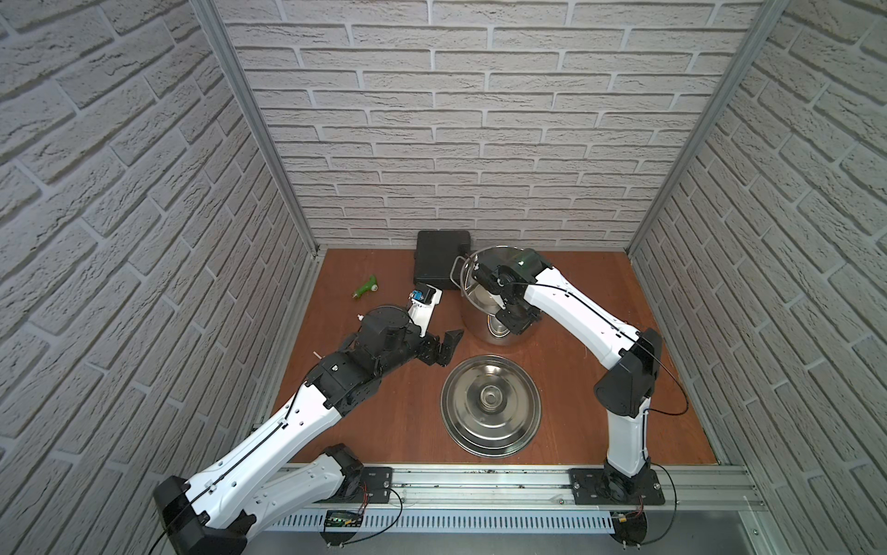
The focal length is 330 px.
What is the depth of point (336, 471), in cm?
62.8
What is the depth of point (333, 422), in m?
0.483
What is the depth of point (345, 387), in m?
0.478
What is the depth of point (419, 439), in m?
0.821
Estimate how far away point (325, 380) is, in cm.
48.8
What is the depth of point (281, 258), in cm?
106.0
